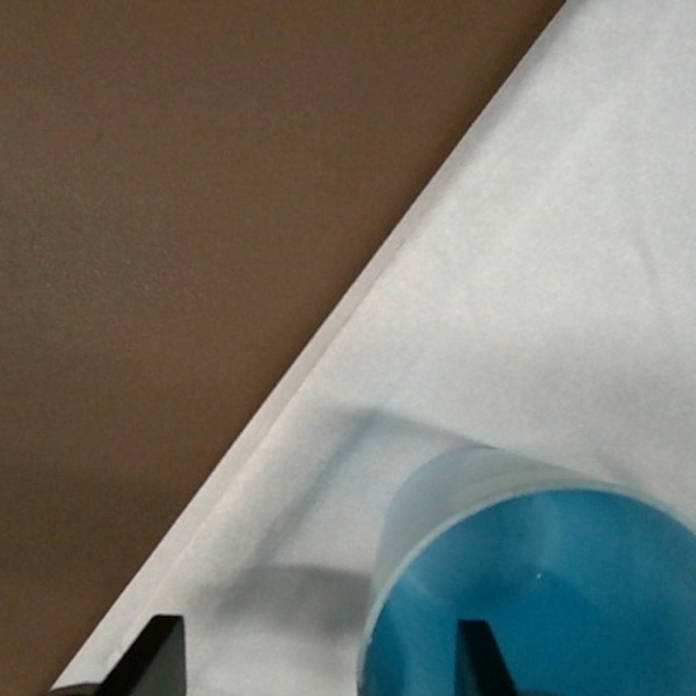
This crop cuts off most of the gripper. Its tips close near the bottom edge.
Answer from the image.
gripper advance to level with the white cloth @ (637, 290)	47 millimeters
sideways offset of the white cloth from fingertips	right: 95 millimeters
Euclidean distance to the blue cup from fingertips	76 millimeters
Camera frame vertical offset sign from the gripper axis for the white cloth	up
